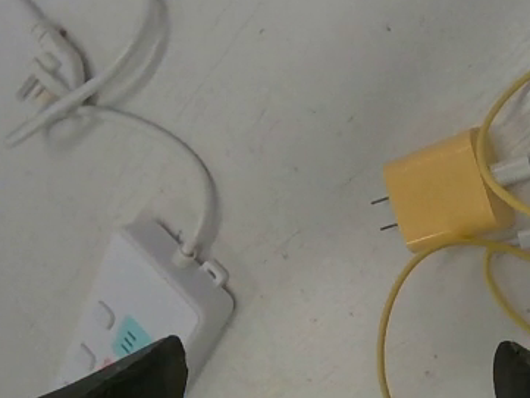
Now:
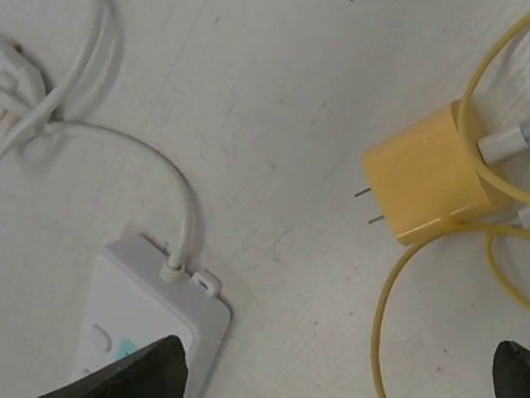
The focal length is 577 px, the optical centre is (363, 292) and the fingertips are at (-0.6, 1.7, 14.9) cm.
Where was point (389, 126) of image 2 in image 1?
[408, 145]
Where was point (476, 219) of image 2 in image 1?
[480, 235]
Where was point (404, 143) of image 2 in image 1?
[425, 159]
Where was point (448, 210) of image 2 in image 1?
[457, 224]
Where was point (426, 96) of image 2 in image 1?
[446, 122]
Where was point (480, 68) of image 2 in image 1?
[500, 102]
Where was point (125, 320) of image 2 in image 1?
[132, 299]
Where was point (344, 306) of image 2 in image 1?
[345, 306]
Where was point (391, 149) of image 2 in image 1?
[412, 163]
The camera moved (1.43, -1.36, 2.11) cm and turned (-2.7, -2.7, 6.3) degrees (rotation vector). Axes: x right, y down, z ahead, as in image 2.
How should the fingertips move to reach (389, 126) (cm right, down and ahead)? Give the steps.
Match in image 1: (408, 145)
Lens distortion: small
Corrected for the turn = (408, 145) rotated by (2.7, 2.7, -6.3) degrees = (418, 109)
Disparity in x = 418 − 389 = 29 px
Pixels from centre = 418 − 363 = 55 px
Depth = (focal length × move right − pixels from centre × move ahead) / disparity = (577 × 1.43 − 55 × 2.11) / 29 = (825.11 − 116.05) / 29 = 709.06 / 29 = 24.5 cm
Right of the camera = (x − centre x) × depth / focal length = (389 − 363) × 24.5 / 577 = 1.1 cm
Down from the camera = (y − centre y) × depth / focal length = (126 − 292) × 24.5 / 577 = -7.0 cm
From the fingertips = (right, down, depth) − fingertips = (1.1, -7.0, 24.5) − (-0.6, 1.7, 14.9) = (1.7, -8.7, 9.6) cm
If I closed now, would that point be between the fingertips? no
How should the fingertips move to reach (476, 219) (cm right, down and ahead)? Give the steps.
Match in image 1: (480, 235)
Lens distortion: small
Corrected for the turn = (480, 235) rotated by (2.7, 2.7, -6.3) degrees = (501, 192)
Disparity in y = 192 − 219 = -27 px
Pixels from centre = 192 − 292 = -100 px
Depth = (focal length × move down − pixels from centre × move ahead) / disparity = (577 × (-1.36) − (-100) × 2.11) / (-27) = (-784.72 − (-211)) / (-27) = -573.72 / (-27) = 21.2 cm
Right of the camera = (x − centre x) × depth / focal length = (476 − 363) × 21.2 / 577 = 4.2 cm
Down from the camera = (y − centre y) × depth / focal length = (219 − 292) × 21.2 / 577 = -2.7 cm
From the fingertips = (right, down, depth) − fingertips = (4.2, -2.7, 21.2) − (-0.6, 1.7, 14.9) = (4.8, -4.4, 6.3) cm
If I closed now, would that point be between the fingertips? no
